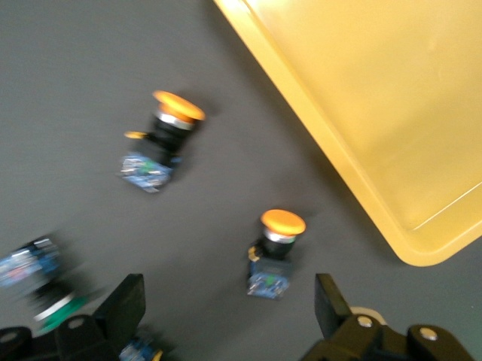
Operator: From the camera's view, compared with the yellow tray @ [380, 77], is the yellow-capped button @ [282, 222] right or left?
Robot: left
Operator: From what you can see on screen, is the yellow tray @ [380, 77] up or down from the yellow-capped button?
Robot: up
